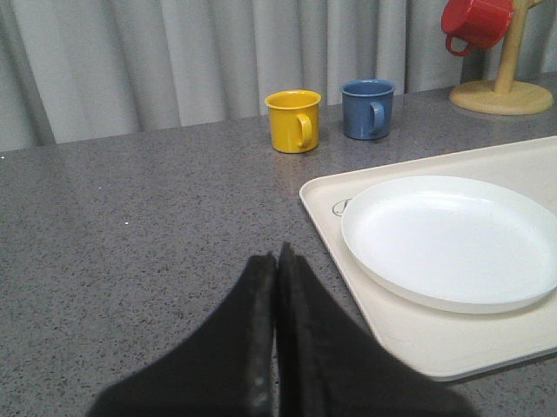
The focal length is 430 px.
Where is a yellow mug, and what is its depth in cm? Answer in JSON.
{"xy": [294, 108], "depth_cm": 55.8}
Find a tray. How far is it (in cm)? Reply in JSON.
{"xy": [447, 347], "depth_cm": 29.5}
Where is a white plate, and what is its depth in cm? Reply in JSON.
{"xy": [461, 245], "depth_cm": 38.7}
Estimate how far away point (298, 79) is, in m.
0.747
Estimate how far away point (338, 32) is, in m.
0.717
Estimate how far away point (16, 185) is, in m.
0.571
